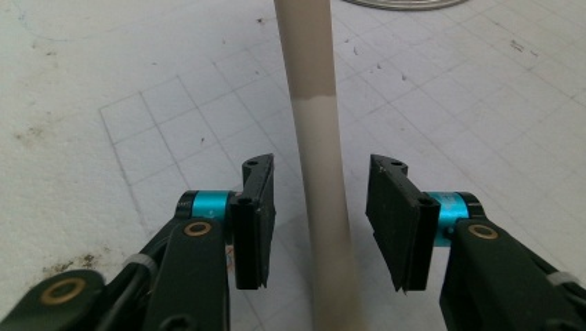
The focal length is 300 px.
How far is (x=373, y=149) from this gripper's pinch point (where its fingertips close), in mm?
34

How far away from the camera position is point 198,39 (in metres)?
0.168

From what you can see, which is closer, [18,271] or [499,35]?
[18,271]

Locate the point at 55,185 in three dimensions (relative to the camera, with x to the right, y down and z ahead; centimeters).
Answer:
(-9.6, 0.8, 12.0)

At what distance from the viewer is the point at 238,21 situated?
0.177 m

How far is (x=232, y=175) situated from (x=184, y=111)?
44 mm

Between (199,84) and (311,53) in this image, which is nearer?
(311,53)

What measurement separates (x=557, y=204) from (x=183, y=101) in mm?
167

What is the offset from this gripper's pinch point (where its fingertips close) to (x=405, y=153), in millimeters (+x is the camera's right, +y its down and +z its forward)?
(39, -13, 16)

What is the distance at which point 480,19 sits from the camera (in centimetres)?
18.0

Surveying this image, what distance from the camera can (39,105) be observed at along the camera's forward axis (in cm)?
14.1

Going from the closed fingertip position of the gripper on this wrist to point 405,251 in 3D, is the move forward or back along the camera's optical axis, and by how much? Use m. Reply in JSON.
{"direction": "back", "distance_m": 0.042}

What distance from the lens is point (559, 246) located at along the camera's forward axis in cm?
11.0

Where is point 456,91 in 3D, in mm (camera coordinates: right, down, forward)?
(82, -37, 149)

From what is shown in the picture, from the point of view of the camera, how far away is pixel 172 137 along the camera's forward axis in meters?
0.133

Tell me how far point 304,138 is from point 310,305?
0.052 m

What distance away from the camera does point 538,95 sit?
148 millimetres

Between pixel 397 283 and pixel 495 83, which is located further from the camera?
pixel 495 83

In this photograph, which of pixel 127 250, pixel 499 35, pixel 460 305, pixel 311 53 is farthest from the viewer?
pixel 499 35

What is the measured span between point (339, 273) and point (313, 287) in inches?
0.70

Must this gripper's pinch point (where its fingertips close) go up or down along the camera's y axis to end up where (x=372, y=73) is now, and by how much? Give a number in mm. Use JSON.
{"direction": "up", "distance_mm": 55}

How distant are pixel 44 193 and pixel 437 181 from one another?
0.158 m

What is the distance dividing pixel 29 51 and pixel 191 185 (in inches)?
5.10

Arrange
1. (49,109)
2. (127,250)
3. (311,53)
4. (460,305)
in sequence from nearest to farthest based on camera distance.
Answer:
1. (460,305)
2. (311,53)
3. (127,250)
4. (49,109)

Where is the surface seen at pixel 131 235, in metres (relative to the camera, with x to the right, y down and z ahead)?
(-0.060, 0.026, 0.110)

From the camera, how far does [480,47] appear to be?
16.7 cm

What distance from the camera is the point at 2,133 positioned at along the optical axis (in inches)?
5.24
